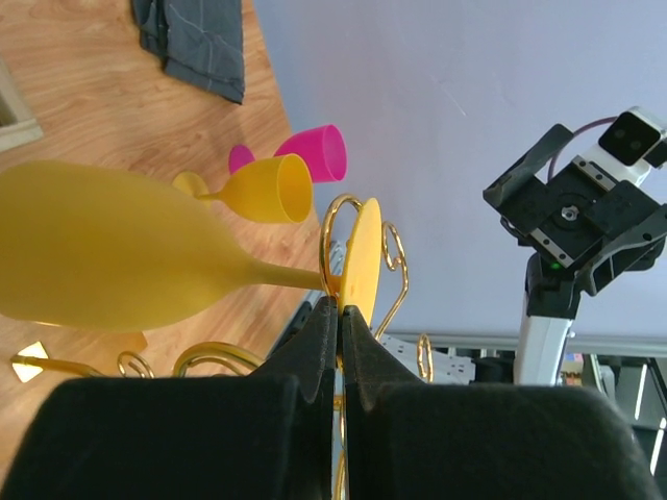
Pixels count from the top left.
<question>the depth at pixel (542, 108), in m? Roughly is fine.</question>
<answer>Around 0.70 meters</answer>
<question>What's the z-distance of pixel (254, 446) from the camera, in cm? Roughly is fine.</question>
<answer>Around 3 centimeters</answer>
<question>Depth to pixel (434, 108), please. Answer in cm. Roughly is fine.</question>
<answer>Around 76 centimeters</answer>
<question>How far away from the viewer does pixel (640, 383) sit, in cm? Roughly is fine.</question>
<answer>Around 402 centimeters</answer>
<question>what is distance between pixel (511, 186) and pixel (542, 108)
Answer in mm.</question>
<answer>Around 420 millimeters</answer>
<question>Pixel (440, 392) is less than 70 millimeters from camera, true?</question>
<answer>Yes</answer>
